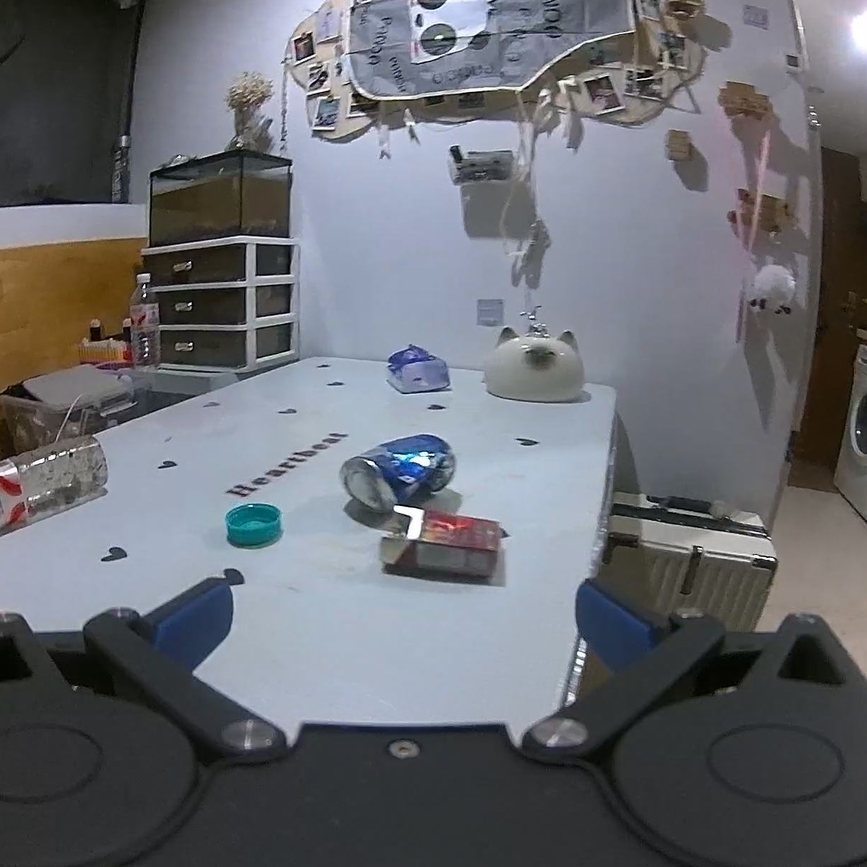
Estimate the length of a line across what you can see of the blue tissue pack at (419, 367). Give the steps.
Physical span ≈ 10.5 cm
Edge pixels: (388, 371), (446, 365)
Span in the image = √((446 − 388)² + (371 − 365)²) = 58 px
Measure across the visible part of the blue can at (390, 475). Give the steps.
Physical span ≈ 10.3 cm
Edge pixels: (350, 494), (451, 449)
Span in the image = √((451 − 350)² + (494 − 449)²) = 111 px
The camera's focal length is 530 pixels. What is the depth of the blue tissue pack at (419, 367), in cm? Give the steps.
Depth = focal length × physical span / span in the image = 530 × 10.5 / 58 = 95.9 cm
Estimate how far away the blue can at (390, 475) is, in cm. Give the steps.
Depth = focal length × physical span / span in the image = 530 × 10.3 / 111 = 49.2 cm
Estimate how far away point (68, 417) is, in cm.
87.8
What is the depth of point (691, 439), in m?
0.973
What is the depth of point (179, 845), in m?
0.037
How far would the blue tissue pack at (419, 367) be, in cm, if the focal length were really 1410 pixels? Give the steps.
Depth = focal length × physical span / span in the image = 1410 × 10.5 / 58 = 255.3 cm
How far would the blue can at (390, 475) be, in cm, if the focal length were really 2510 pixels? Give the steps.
Depth = focal length × physical span / span in the image = 2510 × 10.3 / 111 = 232.9 cm
